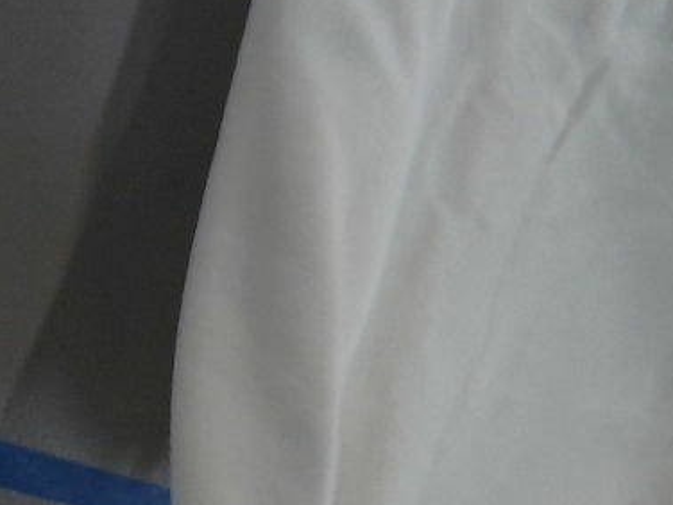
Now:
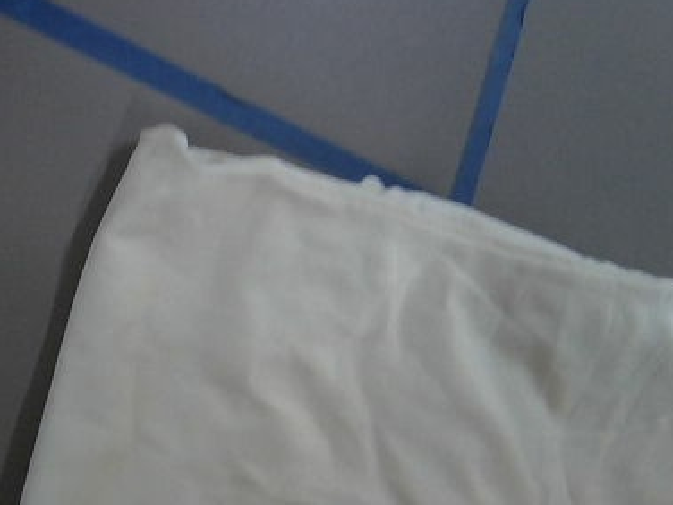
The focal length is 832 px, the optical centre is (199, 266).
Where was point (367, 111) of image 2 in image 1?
out of view
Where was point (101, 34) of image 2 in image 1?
out of view
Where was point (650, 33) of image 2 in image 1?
out of view
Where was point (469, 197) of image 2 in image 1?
out of view
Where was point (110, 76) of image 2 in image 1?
out of view
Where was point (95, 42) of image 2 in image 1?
out of view
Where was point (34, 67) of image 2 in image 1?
out of view
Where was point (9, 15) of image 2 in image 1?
out of view
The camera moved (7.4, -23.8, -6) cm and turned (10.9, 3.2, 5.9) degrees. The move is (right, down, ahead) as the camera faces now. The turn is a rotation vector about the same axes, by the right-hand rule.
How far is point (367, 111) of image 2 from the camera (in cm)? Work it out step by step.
Match in image 1: out of view, so can't triangulate
Depth by eye ≈ 28.5 cm
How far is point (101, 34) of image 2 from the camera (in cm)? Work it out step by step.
Match in image 1: out of view, so can't triangulate
Depth by eye ≈ 24.8 cm
